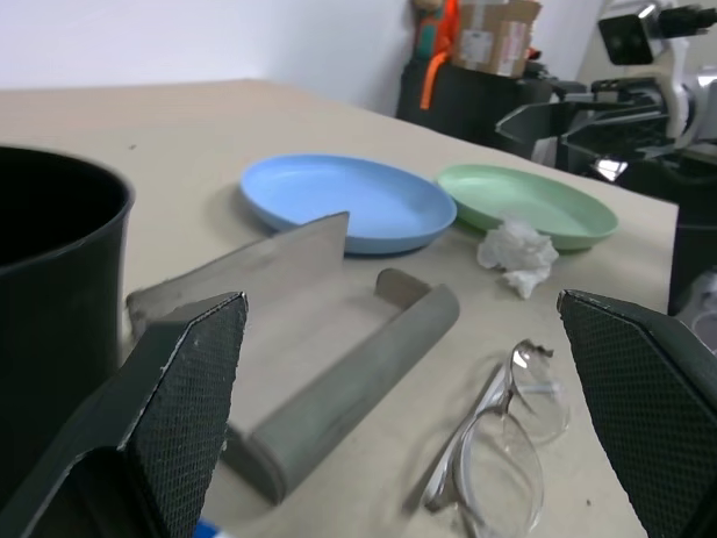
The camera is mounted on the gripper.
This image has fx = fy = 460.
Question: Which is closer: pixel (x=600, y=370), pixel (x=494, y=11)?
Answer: Pixel (x=600, y=370).

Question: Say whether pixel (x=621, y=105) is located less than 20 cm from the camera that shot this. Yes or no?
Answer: no

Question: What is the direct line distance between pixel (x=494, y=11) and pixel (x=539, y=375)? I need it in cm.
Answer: 110.0 cm or so.

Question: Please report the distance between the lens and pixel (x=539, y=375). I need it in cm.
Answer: 24.7 cm.

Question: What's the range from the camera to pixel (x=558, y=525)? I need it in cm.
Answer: Approximately 17.1 cm.

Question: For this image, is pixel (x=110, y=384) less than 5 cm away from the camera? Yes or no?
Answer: no

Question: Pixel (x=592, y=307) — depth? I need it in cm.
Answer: The camera is 8.5 cm from pixel (x=592, y=307).

